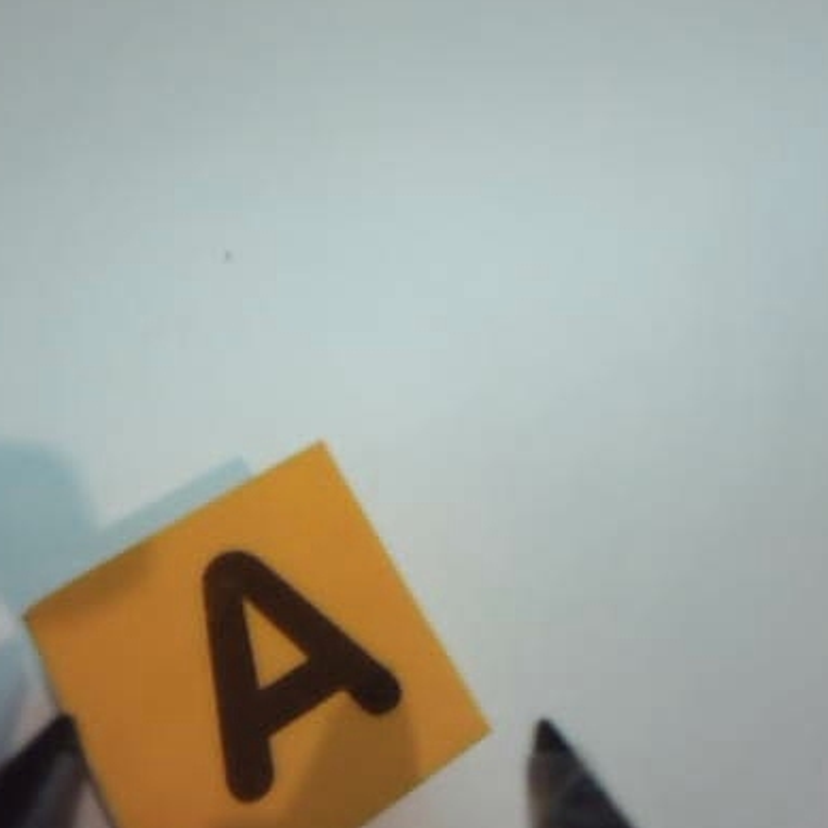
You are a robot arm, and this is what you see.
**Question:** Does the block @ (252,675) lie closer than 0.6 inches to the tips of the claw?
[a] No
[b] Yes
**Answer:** [a] No

